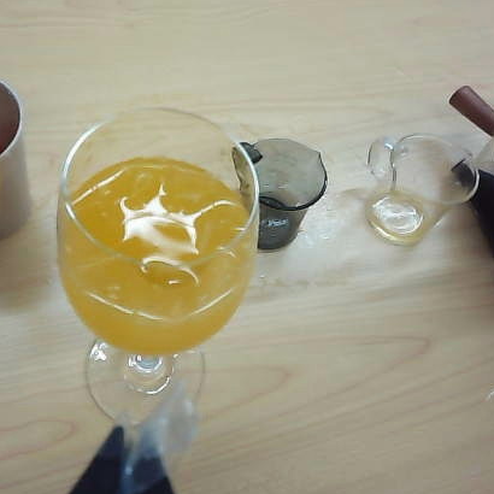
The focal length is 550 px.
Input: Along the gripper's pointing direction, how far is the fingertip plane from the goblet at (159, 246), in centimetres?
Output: Looks like 10 centimetres.
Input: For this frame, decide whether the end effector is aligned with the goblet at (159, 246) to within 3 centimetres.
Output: Yes
